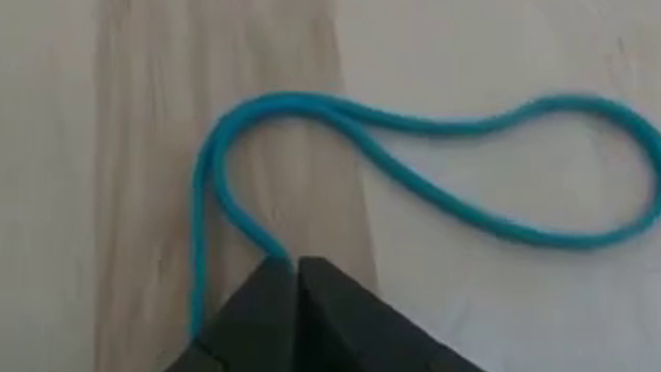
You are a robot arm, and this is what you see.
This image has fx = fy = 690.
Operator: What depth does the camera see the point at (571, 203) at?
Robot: ~12.1 cm.
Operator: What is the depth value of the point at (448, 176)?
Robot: ~12.0 cm.
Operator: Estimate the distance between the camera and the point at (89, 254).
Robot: ~10.4 cm.
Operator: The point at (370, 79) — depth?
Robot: ~12.3 cm.
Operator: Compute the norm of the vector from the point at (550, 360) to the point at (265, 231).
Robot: ~4.7 cm.
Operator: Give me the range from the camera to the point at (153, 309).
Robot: ~10.2 cm.
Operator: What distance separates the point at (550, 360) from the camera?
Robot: ~11.0 cm.
